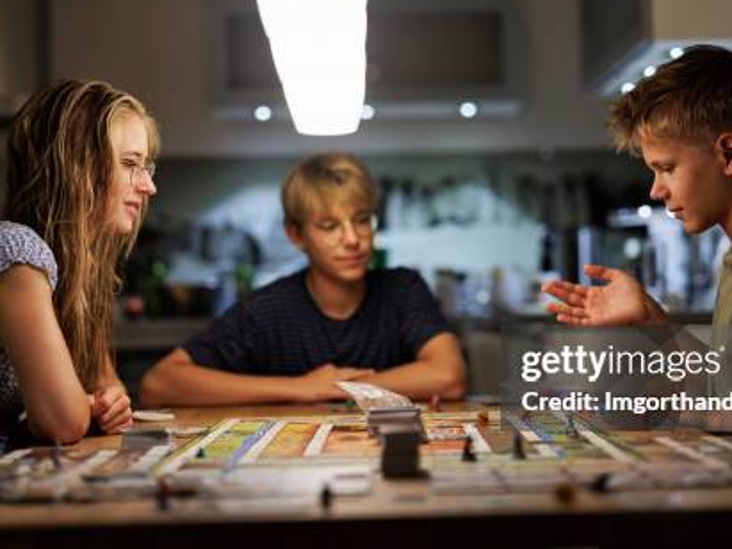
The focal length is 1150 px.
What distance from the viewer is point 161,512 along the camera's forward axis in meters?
1.01

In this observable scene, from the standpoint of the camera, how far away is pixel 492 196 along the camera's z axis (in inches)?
177

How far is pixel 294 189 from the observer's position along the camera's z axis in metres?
2.34

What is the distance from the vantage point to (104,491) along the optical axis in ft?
3.56

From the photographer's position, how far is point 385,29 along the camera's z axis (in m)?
4.19

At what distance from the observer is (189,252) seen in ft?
14.7

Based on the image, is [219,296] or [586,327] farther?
[219,296]

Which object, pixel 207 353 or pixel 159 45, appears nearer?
pixel 207 353

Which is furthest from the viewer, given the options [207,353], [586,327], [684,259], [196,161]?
[196,161]

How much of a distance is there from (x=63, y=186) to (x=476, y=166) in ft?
9.68

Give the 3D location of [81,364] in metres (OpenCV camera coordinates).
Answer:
(-0.44, 0.14, 1.78)

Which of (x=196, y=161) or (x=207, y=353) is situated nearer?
(x=207, y=353)

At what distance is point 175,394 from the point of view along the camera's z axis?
6.89 ft

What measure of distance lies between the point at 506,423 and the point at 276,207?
9.91ft

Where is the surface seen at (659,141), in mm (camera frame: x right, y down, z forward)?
(413, -186, 1603)

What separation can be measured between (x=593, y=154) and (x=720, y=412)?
3.16m

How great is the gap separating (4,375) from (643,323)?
87 cm

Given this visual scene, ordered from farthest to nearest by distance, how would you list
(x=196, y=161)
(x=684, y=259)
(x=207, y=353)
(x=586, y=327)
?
(x=196, y=161)
(x=684, y=259)
(x=207, y=353)
(x=586, y=327)

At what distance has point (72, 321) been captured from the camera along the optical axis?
5.67 ft

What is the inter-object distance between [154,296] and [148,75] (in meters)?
0.82

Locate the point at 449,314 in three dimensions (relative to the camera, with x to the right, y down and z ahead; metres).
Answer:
(0.30, 0.14, 4.05)

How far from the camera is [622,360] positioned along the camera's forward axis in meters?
1.51

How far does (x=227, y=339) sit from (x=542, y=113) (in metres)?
2.37
